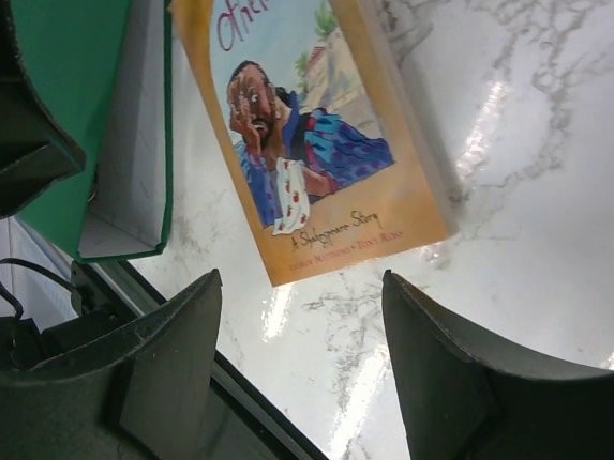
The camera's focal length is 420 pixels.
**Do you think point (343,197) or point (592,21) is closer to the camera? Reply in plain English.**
Going with point (592,21).

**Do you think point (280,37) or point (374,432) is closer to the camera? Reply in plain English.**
Going with point (280,37).

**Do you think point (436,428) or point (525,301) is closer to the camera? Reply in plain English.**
Going with point (436,428).

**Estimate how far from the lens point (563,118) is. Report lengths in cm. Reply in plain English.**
Its depth is about 15.4 centimeters.

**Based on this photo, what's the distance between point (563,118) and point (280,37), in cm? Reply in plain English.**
I'd say 13.8 centimeters.

